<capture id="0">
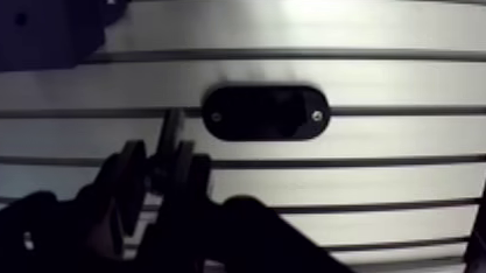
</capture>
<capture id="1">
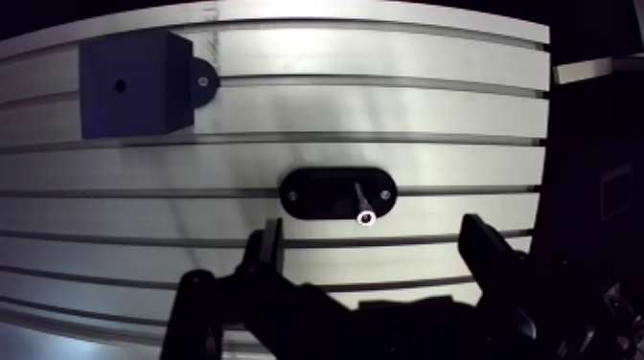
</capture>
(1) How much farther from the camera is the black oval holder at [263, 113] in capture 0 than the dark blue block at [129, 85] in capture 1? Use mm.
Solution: 119
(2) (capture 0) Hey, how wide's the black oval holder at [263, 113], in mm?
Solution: 45
